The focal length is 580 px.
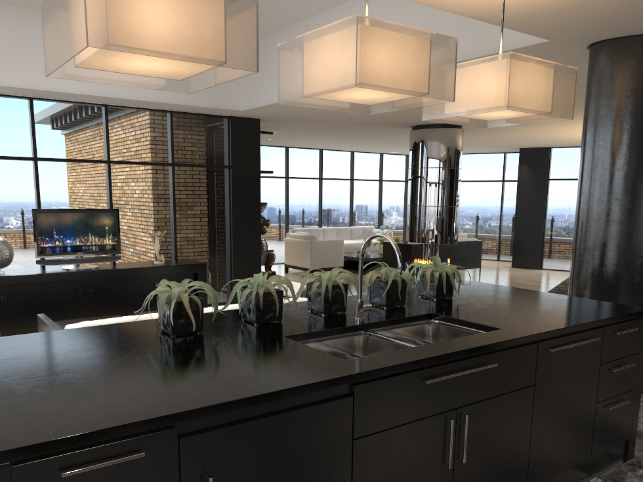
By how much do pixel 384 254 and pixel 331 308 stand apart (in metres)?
8.77

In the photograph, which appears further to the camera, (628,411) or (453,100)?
(628,411)

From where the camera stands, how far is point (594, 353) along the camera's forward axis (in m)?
2.76

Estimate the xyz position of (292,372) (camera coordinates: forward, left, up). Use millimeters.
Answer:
(1881, 97, -433)

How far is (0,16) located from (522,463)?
655cm

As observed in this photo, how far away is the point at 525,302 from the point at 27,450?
104 inches

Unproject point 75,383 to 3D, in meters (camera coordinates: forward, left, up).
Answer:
(1.75, 0.76, -0.44)

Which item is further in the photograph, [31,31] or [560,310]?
[31,31]

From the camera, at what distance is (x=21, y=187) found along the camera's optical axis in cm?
703

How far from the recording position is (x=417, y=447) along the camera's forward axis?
2.08 meters

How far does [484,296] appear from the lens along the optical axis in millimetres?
3375

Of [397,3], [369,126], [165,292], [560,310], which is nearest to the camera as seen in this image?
[165,292]

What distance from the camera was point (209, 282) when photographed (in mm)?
8538

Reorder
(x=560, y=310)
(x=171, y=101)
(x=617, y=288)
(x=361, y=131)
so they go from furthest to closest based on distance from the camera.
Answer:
(x=361, y=131)
(x=171, y=101)
(x=617, y=288)
(x=560, y=310)

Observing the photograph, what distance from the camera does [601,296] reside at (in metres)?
4.26

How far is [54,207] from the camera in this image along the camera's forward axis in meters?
7.25

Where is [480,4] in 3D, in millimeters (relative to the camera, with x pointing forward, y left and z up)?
(3486, -916, 1355)

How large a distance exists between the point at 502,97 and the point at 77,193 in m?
6.07

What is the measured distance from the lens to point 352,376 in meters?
1.87

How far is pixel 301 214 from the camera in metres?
14.2

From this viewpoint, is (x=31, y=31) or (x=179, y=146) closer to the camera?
(x=31, y=31)

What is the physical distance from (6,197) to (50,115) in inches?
44.2

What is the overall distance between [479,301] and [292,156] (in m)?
11.1
